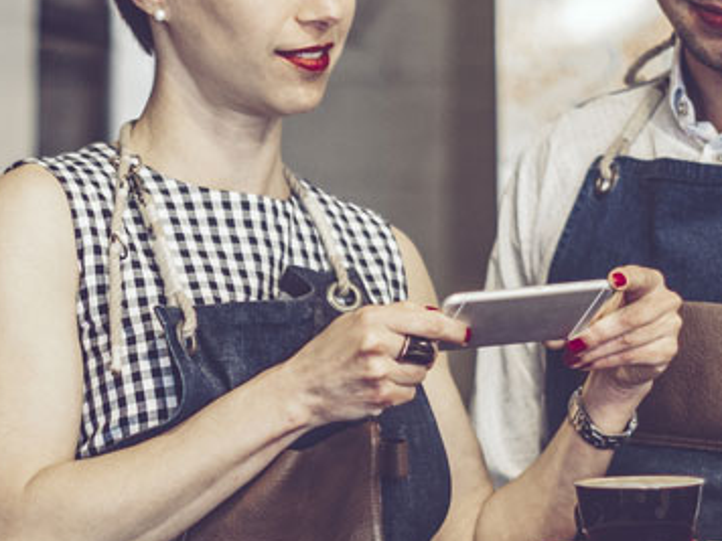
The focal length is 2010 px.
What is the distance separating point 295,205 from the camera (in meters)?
2.04

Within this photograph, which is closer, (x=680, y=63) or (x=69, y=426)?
(x=69, y=426)

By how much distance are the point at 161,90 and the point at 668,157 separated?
68 cm

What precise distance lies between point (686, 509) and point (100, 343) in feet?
1.77

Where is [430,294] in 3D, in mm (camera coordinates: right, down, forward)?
(75, 26, 2205)

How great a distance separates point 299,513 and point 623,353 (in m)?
0.33

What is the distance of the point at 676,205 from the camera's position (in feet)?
7.50

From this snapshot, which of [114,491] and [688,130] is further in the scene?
[688,130]

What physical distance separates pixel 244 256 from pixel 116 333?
0.56 ft

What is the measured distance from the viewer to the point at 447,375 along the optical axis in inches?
83.2

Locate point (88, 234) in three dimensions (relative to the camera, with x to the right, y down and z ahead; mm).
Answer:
(-253, -34, 1847)

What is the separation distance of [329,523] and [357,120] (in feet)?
7.20

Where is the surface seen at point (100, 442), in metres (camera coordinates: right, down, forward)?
(-0.24, 0.16, 1.82)

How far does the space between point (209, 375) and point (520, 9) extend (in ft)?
5.10

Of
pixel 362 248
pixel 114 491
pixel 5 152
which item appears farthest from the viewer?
pixel 5 152

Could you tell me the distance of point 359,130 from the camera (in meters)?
4.00

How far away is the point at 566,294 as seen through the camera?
1.63m

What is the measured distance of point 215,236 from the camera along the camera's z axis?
193cm

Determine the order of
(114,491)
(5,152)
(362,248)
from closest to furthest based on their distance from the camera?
(114,491), (362,248), (5,152)

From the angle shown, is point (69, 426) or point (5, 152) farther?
point (5, 152)

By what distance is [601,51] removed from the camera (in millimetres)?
3259

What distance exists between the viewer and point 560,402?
7.59 feet

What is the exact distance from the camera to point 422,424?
2.01m
